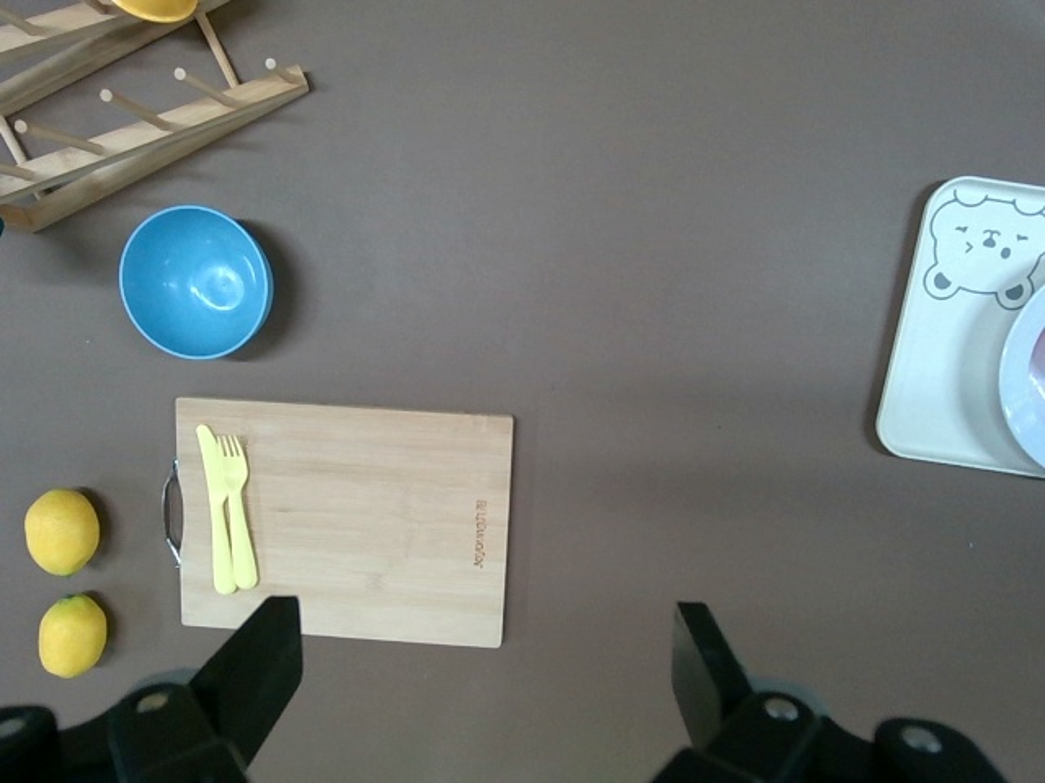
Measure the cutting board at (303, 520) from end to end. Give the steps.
Actual size ~ 32.2 cm
Opposite edges: (183, 513), (506, 532)
Size in pixels = sqrt((506 - 183)**2 + (532 - 513)**2) = 324 px
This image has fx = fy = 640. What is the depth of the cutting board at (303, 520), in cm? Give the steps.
Depth = focal length * actual size / size in pixels = 640 * 32.2 / 324 = 63.6 cm
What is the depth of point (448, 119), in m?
0.581
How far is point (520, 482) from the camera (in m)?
0.626
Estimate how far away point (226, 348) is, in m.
0.574
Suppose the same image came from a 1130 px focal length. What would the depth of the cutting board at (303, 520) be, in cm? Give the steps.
Depth = focal length * actual size / size in pixels = 1130 * 32.2 / 324 = 112.3 cm
